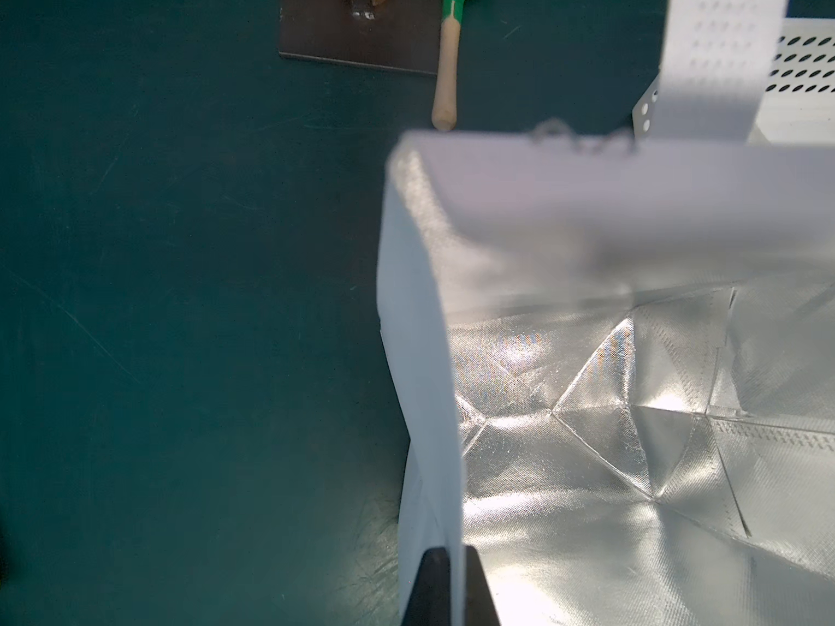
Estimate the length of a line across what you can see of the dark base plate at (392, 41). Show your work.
True size ≈ 13.6 cm
Opposite edges: (280, 21), (439, 32)
Size in the image = √((439 − 280)² + (32 − 21)²) = 159 px
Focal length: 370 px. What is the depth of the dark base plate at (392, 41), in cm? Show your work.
Distance = focal length × true size ÷ size in the image = 370 × 13.6 ÷ 159 = 31.6 cm
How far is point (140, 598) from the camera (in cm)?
27.8
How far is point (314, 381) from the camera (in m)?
0.303
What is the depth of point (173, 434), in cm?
28.7
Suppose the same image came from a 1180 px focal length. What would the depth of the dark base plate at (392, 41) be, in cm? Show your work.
Distance = focal length × true size ÷ size in the image = 1180 × 13.6 ÷ 159 = 100.9 cm
